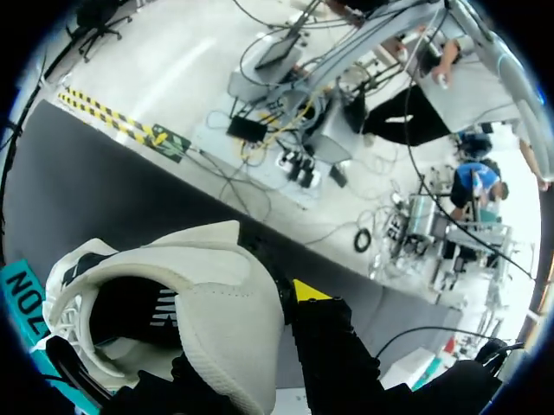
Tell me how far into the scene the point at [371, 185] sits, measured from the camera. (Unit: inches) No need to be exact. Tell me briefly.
The depth of the point at [371, 185] is 54 inches.
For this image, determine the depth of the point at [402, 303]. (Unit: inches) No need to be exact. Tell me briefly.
The camera sees the point at [402, 303] at a depth of 18 inches.
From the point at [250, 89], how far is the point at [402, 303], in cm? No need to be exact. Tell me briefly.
Measured in 3D, the distance from the point at [250, 89] to the point at [402, 303] is 107 centimetres.
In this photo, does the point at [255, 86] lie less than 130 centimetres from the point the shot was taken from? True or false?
True.
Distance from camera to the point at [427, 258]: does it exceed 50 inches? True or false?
True.
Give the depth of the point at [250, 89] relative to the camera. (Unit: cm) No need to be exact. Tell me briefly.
The estimated depth of the point at [250, 89] from the camera is 72 centimetres.
